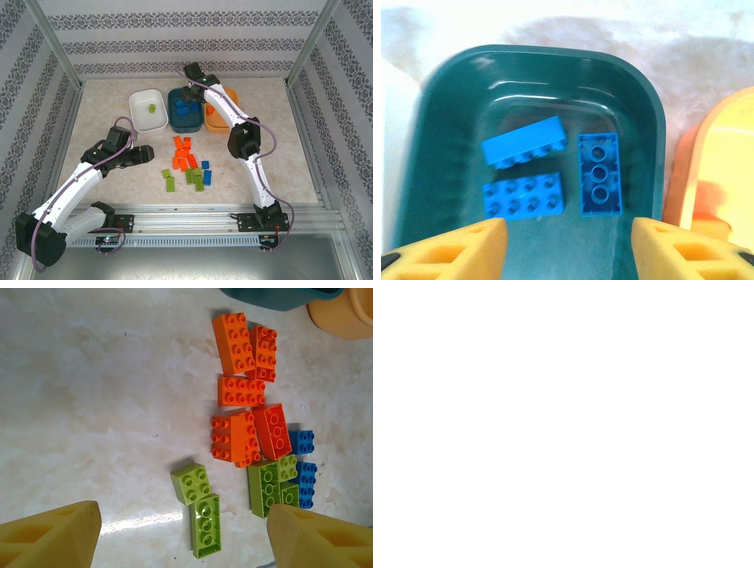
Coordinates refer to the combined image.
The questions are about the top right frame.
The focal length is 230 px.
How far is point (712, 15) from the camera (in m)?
0.21
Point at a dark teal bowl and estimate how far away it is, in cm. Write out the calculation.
Location: (637, 87)
Edges: (408, 157), (664, 170)
Size in pixels = sqrt((664 - 408)^2 + (170 - 157)^2) = 256 px
Real size ≈ 16.4 cm
Depth = focal length * real size / size in pixels = 230 * 16.4 / 256 = 14.7 cm
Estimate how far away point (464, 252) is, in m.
0.07
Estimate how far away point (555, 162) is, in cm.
20.5
